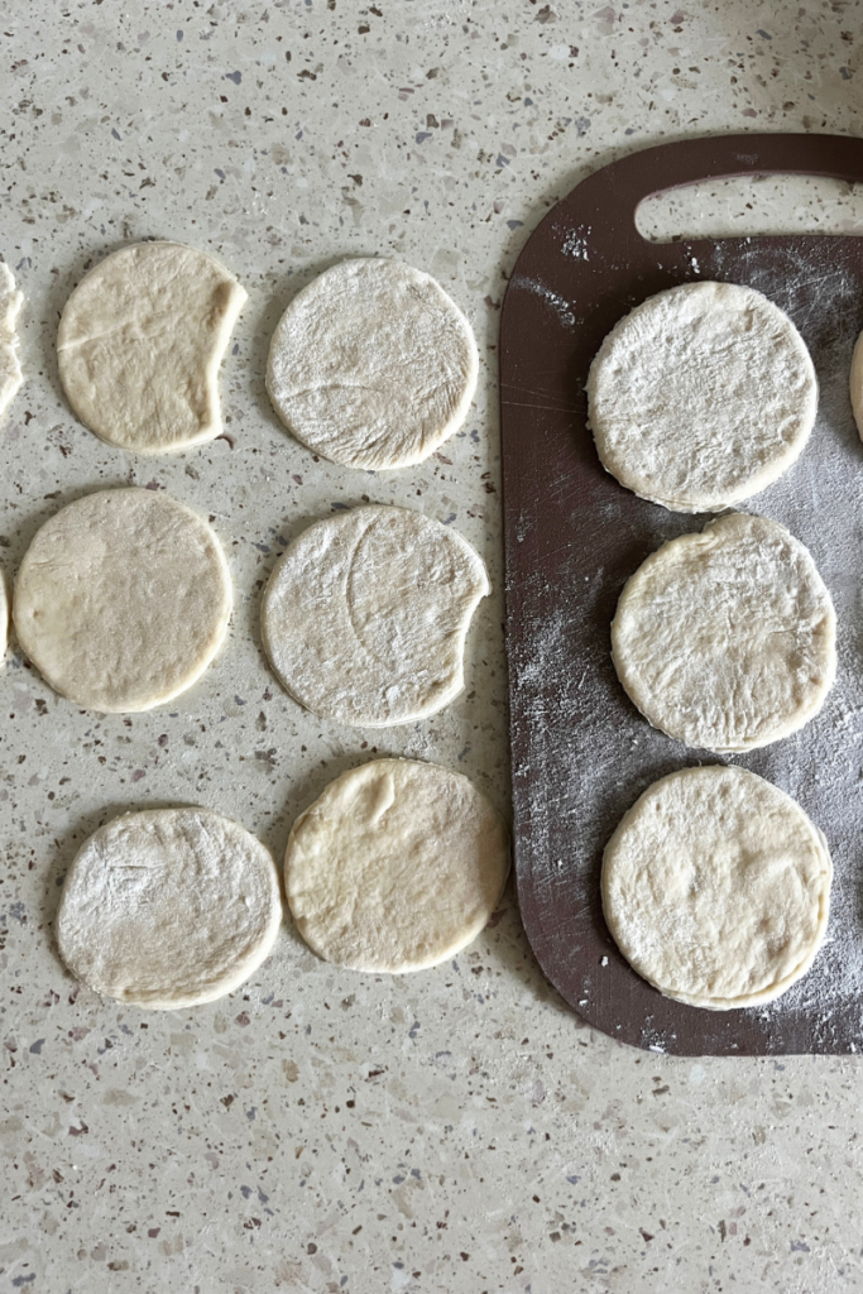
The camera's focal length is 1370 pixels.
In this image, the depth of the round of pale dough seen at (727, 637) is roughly 51.2 centimeters.
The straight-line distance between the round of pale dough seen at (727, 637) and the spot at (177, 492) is 21.9 centimeters.
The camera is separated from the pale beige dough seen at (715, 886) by 50.5 centimeters.
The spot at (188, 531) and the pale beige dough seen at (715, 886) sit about 24.0 centimeters from each other.
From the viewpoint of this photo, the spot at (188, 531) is 52.5 centimeters away.
